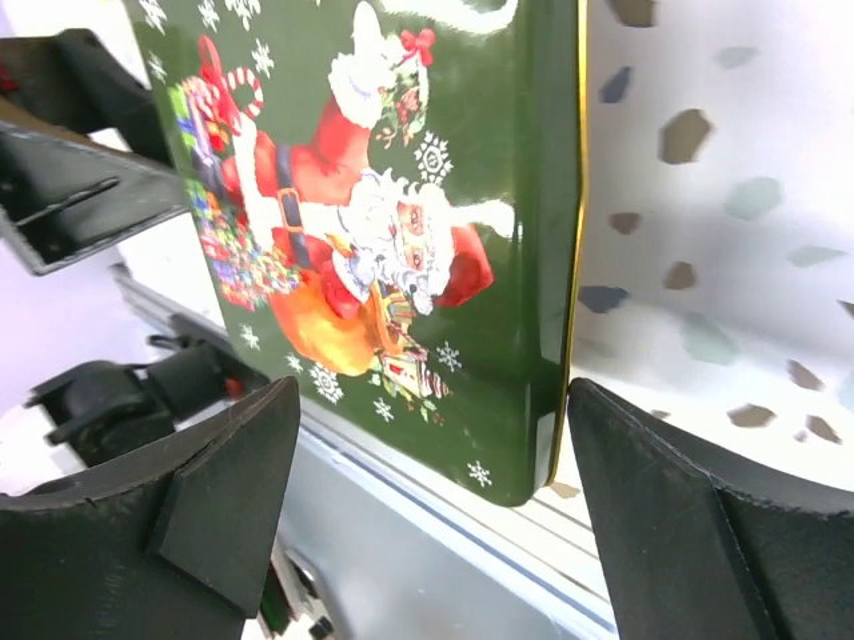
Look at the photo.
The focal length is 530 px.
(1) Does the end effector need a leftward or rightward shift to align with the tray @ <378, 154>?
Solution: Going by the photo, left.
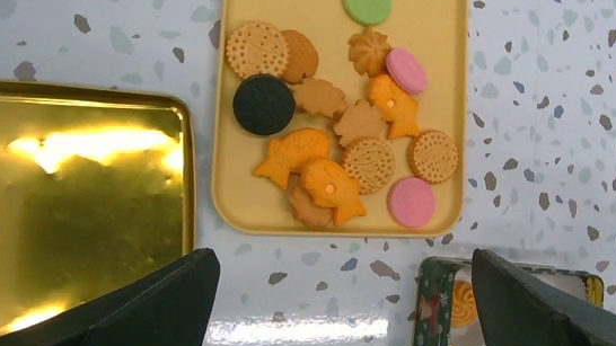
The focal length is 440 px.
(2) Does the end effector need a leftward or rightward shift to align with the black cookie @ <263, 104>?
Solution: Going by the photo, left.
